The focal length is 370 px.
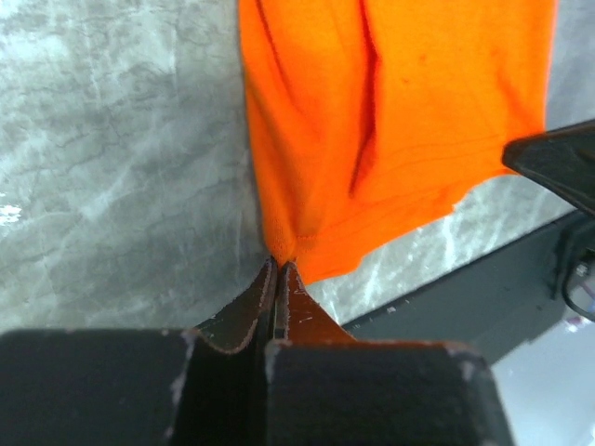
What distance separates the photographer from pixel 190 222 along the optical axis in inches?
5.24

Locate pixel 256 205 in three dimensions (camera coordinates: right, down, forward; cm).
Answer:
(-1.6, -0.8, 14.5)

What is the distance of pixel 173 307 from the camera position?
0.140m

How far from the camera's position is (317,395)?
0.099ft

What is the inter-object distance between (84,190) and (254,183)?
0.058 m

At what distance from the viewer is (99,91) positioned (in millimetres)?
106

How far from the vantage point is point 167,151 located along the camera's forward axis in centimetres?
12.1

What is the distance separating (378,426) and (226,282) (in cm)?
12.6

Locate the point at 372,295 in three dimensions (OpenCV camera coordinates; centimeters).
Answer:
(4.2, 3.9, 20.2)

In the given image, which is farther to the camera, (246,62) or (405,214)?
(405,214)

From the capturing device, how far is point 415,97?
163mm

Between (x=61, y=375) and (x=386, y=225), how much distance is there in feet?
0.524

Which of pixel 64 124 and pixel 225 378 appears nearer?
pixel 225 378

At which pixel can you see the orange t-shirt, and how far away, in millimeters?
(390, 121), 157 millimeters

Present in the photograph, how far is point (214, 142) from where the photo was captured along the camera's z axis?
0.422ft

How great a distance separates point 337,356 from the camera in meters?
0.032

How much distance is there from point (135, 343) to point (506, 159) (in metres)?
0.223

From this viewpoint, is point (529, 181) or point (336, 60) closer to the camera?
point (336, 60)
